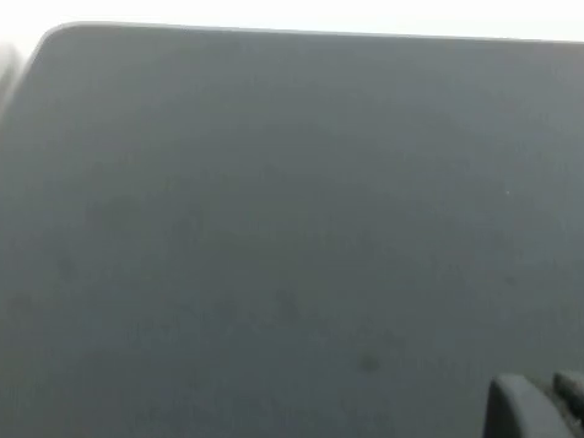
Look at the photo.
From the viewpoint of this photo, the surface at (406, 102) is 48.7 centimetres away.
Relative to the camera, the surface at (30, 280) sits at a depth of 33.6 centimetres.
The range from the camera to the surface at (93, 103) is 46.1 centimetres.
